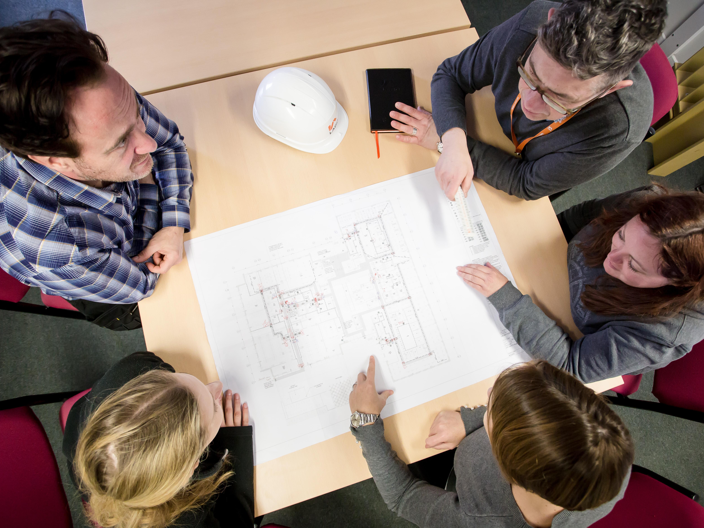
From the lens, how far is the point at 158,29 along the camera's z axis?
116cm

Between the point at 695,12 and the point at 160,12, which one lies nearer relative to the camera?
the point at 160,12

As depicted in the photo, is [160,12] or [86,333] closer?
[160,12]

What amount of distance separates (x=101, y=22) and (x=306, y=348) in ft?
3.92

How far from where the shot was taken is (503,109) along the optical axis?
3.54ft

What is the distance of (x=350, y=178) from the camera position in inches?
42.4

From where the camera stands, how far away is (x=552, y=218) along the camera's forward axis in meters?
1.06

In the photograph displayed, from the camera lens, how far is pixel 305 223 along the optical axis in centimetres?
104

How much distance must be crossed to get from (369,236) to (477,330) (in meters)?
0.40

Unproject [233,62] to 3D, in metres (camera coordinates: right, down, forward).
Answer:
(-0.37, -0.63, 1.15)

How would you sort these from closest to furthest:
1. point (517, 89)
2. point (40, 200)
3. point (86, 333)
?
point (40, 200), point (517, 89), point (86, 333)

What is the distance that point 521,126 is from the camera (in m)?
1.04

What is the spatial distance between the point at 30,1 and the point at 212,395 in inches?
99.2

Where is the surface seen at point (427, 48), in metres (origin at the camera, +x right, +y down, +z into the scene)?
(0.25, -0.70, 1.16)

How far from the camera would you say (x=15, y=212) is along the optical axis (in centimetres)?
79

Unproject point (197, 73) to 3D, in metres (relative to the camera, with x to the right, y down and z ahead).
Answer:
(-0.48, -0.59, 1.15)

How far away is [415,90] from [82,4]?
1.61m

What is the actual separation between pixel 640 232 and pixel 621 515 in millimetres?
746

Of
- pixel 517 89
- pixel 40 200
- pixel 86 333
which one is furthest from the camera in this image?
pixel 86 333

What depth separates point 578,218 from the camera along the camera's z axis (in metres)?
1.13

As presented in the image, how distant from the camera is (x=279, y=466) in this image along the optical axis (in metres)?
0.91

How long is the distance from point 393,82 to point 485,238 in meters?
0.56

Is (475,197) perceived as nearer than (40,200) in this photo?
No
